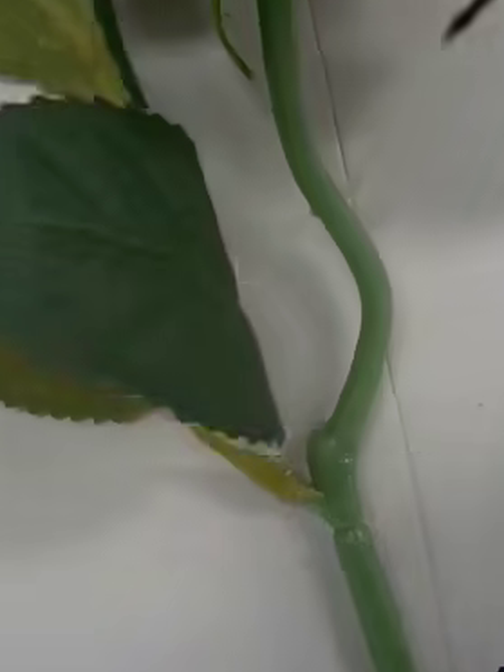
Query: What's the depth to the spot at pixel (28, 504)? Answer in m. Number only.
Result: 0.103
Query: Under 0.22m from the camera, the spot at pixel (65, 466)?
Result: Yes.
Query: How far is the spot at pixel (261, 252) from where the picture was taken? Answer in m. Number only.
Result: 0.108
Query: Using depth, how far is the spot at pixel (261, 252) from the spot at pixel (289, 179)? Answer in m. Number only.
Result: 0.012
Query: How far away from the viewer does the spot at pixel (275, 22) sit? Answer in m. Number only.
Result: 0.105
